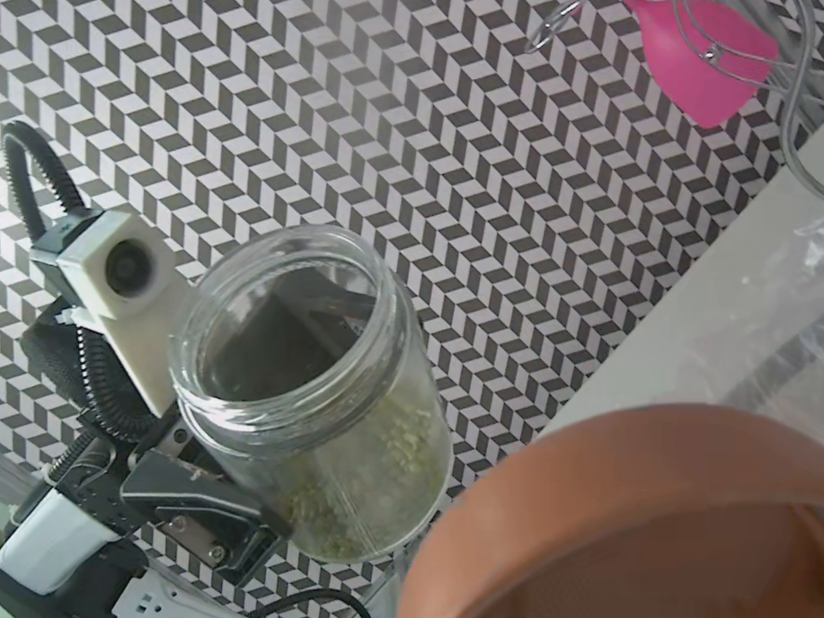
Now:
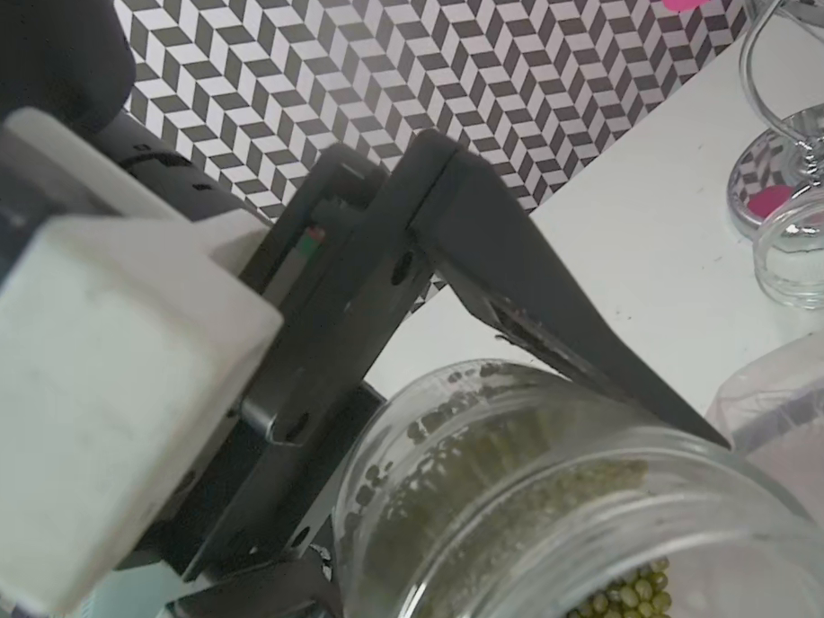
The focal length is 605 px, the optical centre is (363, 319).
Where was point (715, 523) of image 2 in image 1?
moved
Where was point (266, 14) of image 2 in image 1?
[350, 204]
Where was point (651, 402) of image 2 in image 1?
moved
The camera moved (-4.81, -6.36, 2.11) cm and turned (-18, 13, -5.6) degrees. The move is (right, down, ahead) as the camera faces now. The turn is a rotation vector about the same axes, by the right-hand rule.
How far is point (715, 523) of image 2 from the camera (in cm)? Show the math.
Match in image 1: it moved, so can't triangulate
Estimated depth ≈ 9.2 cm
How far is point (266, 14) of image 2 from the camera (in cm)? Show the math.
Match in image 1: (350, 204)
Lens distortion: small, but non-square pixels can throw off triangulation
Estimated depth ≈ 59.3 cm
